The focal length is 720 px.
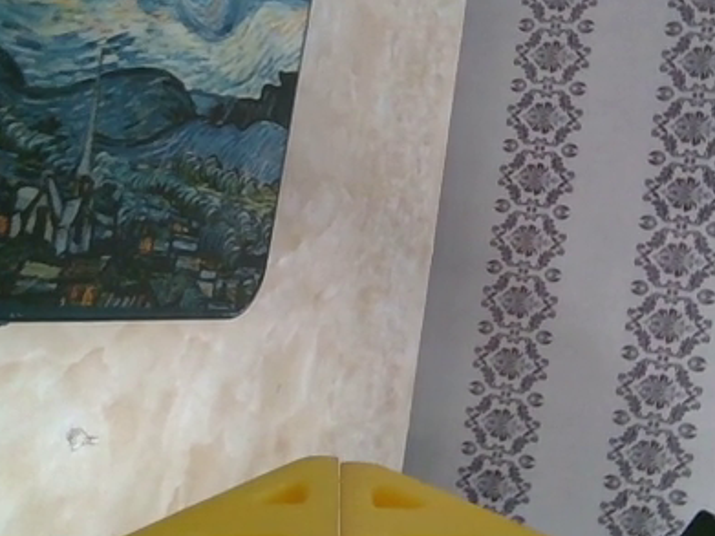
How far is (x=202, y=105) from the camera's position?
0.147 meters

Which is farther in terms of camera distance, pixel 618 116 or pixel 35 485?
pixel 618 116

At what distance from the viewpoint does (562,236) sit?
684 millimetres

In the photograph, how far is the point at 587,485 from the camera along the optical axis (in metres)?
0.674

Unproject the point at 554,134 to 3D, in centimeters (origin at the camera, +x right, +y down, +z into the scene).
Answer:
(18.8, -12.8, 68.7)

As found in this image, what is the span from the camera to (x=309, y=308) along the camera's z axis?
407mm

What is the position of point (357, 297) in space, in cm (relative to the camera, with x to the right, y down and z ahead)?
(0.0, 1.9, 47.9)

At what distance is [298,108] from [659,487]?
0.502 m

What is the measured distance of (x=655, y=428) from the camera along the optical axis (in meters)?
0.655

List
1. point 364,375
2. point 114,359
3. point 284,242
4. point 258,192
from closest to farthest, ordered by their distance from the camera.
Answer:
point 258,192, point 114,359, point 284,242, point 364,375

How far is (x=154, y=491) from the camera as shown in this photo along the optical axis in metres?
0.286

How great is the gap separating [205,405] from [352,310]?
172 mm

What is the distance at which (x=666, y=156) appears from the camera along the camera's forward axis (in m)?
0.654

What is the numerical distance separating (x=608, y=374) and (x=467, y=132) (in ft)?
0.867

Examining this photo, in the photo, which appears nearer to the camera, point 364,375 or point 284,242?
point 284,242

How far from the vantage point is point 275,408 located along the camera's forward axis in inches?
15.00

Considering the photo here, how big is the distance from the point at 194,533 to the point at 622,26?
0.699 metres

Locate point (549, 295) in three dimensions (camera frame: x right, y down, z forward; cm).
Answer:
(18.1, 2.5, 68.7)

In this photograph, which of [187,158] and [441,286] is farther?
[441,286]

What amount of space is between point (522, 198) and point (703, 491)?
30.3cm

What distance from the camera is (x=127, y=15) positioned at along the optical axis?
0.121 metres

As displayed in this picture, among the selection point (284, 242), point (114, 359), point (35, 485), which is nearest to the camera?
point (35, 485)

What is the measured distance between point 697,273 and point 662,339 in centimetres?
6.6
